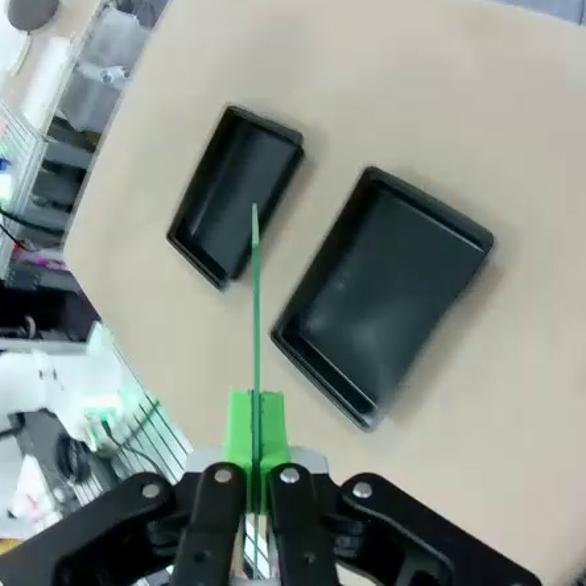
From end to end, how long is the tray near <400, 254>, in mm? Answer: 189 millimeters
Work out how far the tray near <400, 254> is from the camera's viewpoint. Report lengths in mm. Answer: 404 millimeters
